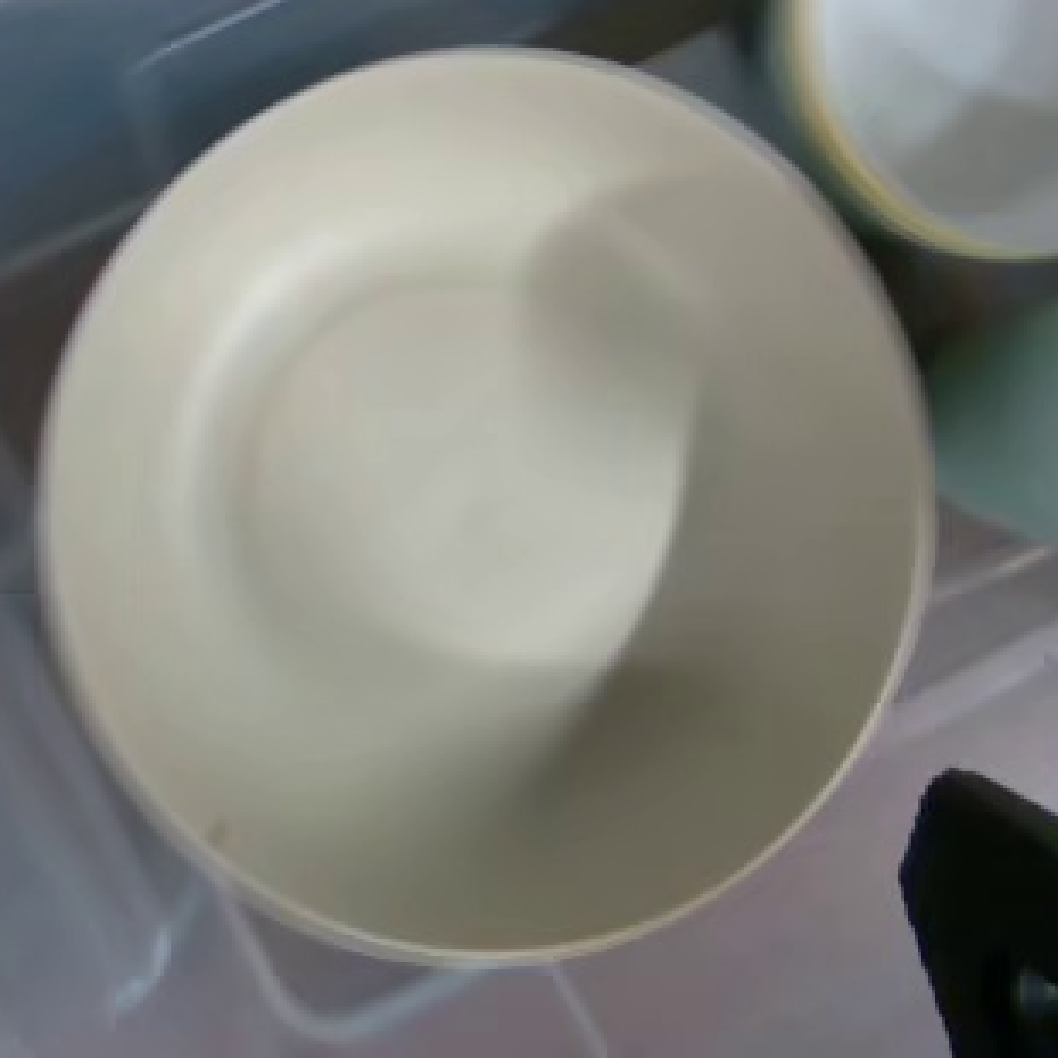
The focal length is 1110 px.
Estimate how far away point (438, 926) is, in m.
0.249
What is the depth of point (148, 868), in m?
0.271
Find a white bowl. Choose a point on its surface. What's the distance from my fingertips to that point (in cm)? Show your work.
Where the fingertips would meet: pixel (383, 838), depth ≈ 9.5 cm
White bowl: pixel (493, 482), depth ≈ 29.6 cm
Forward = object depth - fingertip depth = 29.6 - 9.5 = 20.1 cm
Right of the fingertips ≈ 2.7 cm
Down from the fingertips ≈ -2.4 cm
Distance = sqrt(forward^2 + right^2 + down^2) = sqrt(20.1^2 + 2.7^2 + (-2.4)^2) = 20.4 cm
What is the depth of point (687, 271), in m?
0.285
